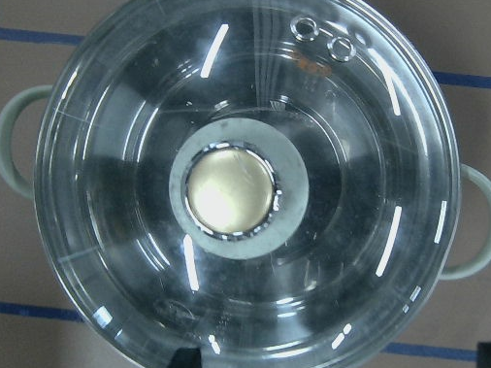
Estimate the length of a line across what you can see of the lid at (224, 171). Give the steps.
Physical span ≈ 23.9 cm
Endpoints: (47, 111), (448, 247)
Span in pixels = √((448 − 47)² + (247 − 111)²) = 423 px
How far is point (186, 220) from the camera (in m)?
0.218
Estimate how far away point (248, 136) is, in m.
0.215
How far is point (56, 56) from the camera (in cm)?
39.1
